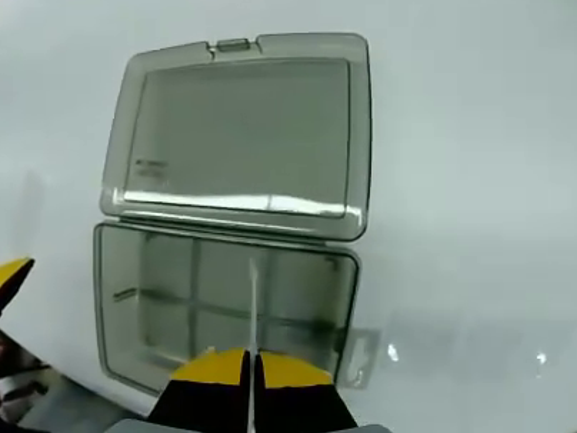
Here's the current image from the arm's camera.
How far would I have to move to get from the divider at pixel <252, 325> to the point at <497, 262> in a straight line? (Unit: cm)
Somewhere around 17.2 cm.
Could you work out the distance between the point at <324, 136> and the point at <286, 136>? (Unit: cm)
Roughly 2.2 cm in a straight line.
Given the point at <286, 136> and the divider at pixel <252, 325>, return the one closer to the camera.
The point at <286, 136> is closer to the camera.
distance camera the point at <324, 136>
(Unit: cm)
I'd estimate 15.9 cm.
